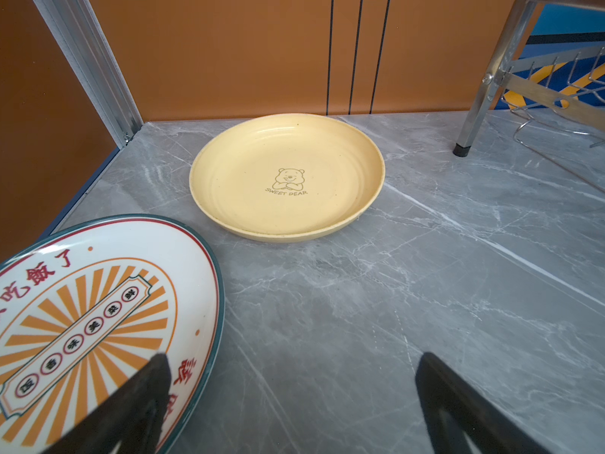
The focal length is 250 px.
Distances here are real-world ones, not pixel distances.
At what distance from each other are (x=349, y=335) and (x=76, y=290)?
215mm

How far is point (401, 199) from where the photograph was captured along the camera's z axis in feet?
0.872

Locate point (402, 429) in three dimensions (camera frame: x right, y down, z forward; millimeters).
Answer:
(56, 106, 146)

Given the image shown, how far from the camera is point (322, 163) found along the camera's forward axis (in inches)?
11.82

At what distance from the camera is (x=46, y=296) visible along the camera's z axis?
0.194m

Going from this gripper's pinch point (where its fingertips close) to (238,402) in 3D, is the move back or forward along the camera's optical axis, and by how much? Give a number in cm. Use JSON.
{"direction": "forward", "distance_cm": 6.0}

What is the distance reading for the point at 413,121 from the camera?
0.372 metres

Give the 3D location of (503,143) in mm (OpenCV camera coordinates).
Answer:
(255, -100, 330)

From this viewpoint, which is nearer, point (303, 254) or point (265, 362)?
point (265, 362)

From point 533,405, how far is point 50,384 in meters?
0.292

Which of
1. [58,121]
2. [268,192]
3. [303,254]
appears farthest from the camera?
[58,121]

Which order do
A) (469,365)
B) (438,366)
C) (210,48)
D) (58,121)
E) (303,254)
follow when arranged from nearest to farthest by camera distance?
(438,366) → (469,365) → (303,254) → (58,121) → (210,48)

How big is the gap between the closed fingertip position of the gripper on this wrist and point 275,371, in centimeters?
8.1

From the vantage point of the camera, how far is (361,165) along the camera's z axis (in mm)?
281

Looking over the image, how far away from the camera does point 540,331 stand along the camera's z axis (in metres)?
0.179

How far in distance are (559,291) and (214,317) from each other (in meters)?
0.253

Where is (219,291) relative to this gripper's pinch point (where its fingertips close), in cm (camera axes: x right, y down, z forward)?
(-5.4, -0.8, 8.0)

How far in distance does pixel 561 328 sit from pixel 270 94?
1.379 ft

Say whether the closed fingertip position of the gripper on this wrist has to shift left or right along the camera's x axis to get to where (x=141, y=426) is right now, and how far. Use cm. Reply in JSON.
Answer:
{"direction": "left", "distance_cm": 4.6}

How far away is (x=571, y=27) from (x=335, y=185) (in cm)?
40.2

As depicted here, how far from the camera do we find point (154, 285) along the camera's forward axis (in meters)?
0.200

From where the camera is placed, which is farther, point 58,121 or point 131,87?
point 131,87

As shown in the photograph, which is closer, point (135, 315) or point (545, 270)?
point (135, 315)

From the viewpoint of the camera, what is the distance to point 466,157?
1.024ft

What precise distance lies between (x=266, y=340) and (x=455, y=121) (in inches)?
14.88

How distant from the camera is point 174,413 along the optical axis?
13.6 cm

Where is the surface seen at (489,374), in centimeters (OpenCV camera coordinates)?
(11.5, 8.5, 16.3)
